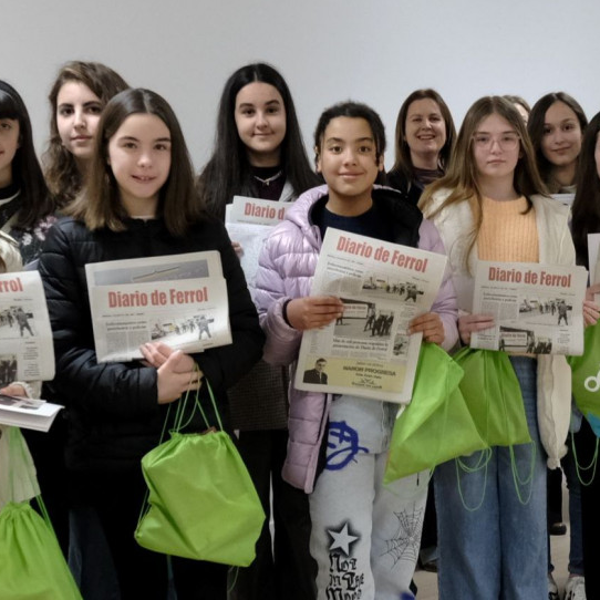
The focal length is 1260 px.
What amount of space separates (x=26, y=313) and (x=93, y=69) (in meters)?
0.95

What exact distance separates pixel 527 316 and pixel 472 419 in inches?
12.2

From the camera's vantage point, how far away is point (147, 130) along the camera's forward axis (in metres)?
2.80

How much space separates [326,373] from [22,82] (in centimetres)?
204

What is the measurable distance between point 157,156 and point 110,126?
5.0 inches

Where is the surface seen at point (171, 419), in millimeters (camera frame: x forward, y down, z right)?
(2803, 264, -285)

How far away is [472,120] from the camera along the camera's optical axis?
331 centimetres

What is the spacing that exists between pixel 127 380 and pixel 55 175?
0.85 meters

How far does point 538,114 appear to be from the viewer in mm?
4131

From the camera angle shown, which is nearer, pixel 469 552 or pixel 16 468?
pixel 16 468

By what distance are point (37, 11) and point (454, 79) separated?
6.89 feet

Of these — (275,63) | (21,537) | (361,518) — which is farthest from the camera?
(275,63)

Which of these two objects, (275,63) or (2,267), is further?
(275,63)

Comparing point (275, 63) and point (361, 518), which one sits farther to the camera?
point (275, 63)

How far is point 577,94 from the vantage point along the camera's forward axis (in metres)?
6.41

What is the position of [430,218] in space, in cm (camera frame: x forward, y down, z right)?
(334, -22, 35)

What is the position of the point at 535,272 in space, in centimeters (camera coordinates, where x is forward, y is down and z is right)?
(321, -7, 60)

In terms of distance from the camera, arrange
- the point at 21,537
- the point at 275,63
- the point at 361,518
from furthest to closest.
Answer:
the point at 275,63 → the point at 361,518 → the point at 21,537

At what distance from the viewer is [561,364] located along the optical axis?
10.9ft

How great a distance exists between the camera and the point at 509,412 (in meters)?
3.21

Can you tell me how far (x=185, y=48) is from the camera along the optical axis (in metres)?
4.92

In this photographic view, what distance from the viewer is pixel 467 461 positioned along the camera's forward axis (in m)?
3.31

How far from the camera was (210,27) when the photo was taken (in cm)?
500
